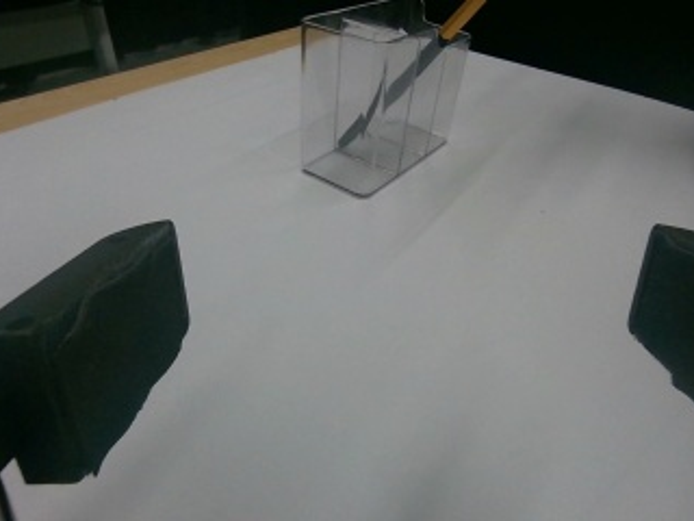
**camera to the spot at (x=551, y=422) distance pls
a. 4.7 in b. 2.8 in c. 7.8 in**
c.

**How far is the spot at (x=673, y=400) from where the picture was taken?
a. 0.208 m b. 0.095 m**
a.

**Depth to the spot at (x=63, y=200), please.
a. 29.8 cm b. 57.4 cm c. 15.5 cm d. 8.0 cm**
a.

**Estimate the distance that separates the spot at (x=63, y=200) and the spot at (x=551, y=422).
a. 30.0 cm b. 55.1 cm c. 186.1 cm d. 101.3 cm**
a.

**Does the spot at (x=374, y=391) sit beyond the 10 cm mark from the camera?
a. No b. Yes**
b.

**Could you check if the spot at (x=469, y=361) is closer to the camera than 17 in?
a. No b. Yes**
b.

